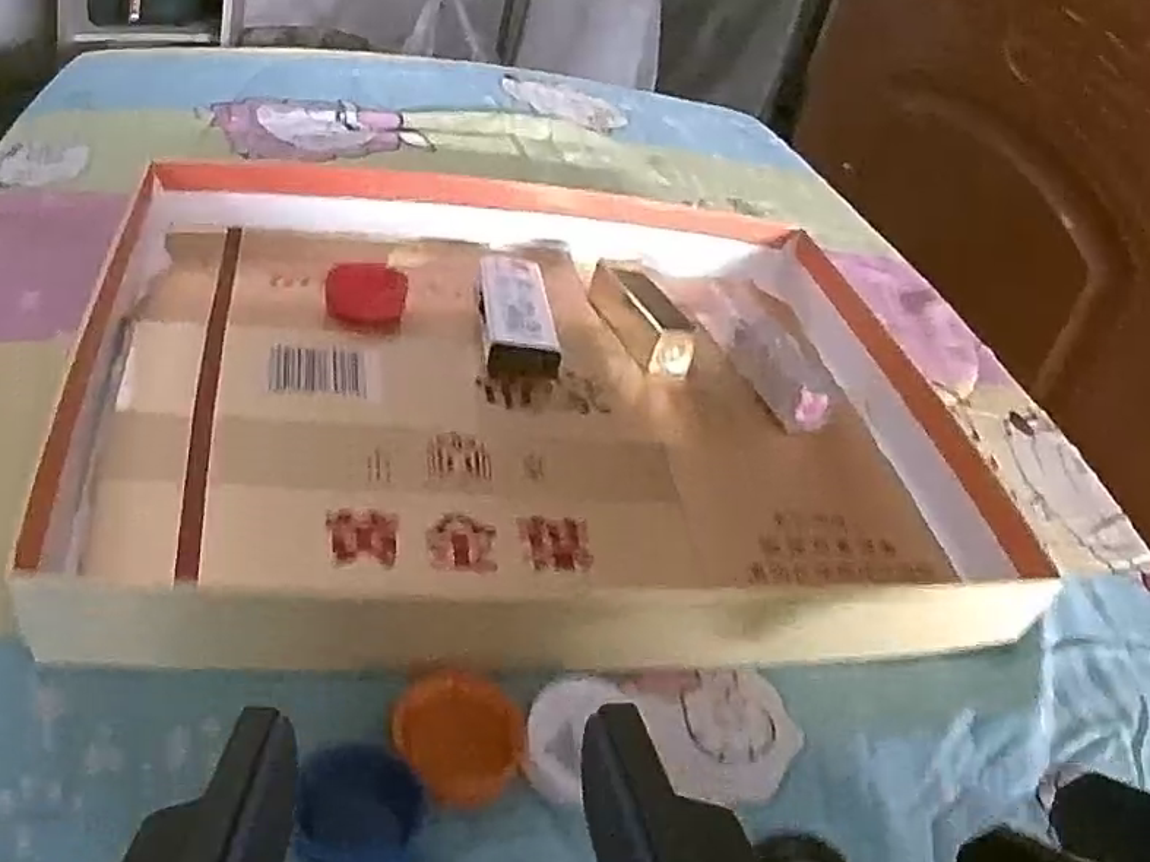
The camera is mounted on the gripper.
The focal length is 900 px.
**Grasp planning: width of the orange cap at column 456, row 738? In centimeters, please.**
Approximately 3.2 cm.

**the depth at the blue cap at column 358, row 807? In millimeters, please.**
Approximately 183 mm.

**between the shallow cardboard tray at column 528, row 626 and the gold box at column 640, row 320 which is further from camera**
The more distant is the gold box.

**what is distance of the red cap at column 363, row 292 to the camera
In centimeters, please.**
Somewhere near 31.3 cm.

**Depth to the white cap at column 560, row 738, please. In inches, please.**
That's 7.8 in.

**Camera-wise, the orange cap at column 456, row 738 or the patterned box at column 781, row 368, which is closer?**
The orange cap.

